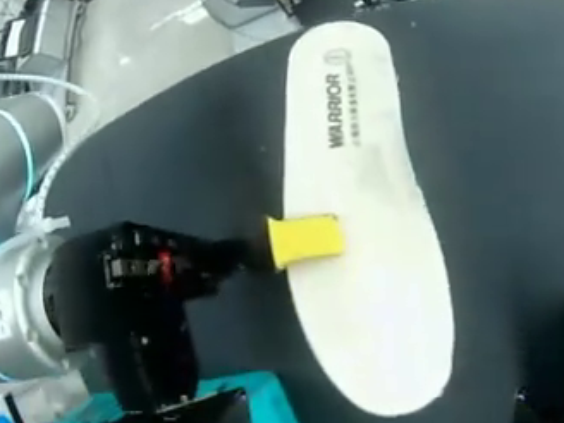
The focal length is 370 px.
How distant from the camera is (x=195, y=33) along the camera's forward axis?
1353 millimetres

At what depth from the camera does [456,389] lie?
34.0 cm

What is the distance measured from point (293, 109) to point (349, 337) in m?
0.135

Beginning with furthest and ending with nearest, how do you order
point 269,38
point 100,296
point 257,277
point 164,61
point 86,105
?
point 86,105
point 164,61
point 269,38
point 257,277
point 100,296

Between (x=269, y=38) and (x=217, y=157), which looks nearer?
(x=217, y=157)

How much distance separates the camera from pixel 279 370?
1.363ft

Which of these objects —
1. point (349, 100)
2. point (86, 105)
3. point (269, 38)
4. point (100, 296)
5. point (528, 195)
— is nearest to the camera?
point (100, 296)

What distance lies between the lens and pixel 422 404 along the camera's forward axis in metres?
0.162

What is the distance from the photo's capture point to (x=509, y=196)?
0.323 m

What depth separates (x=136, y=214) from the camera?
19.28 inches

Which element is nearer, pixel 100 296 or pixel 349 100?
pixel 100 296

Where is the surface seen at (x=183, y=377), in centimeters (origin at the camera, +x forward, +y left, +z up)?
(19.5, 6.3, -9.3)

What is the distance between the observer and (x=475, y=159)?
0.336 metres

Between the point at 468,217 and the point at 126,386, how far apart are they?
338 mm

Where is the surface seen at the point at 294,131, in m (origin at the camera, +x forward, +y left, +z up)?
(0.210, -0.006, 0.046)

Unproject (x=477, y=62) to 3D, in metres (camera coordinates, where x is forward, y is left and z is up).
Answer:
(0.335, -0.199, 0.173)

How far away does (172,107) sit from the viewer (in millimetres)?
469

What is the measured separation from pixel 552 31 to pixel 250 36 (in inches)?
40.56

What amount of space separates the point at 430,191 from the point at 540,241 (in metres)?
0.132

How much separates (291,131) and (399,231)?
0.085 m

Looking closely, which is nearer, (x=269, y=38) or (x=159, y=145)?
(x=159, y=145)

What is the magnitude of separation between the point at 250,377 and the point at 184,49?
4.413 ft

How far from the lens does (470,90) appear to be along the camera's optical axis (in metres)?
0.338
